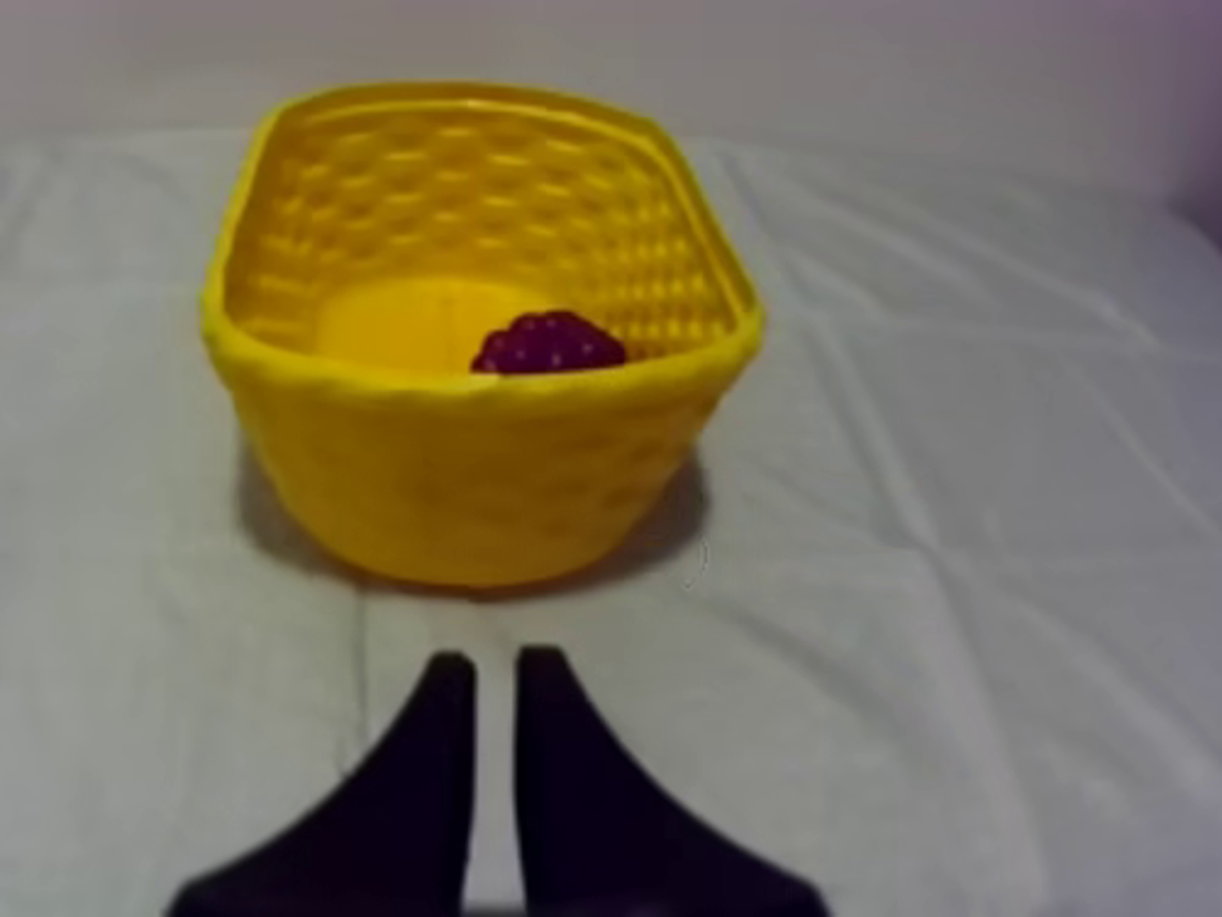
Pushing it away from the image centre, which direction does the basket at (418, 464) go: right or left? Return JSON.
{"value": "left"}
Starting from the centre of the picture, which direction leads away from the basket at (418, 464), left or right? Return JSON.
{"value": "right"}
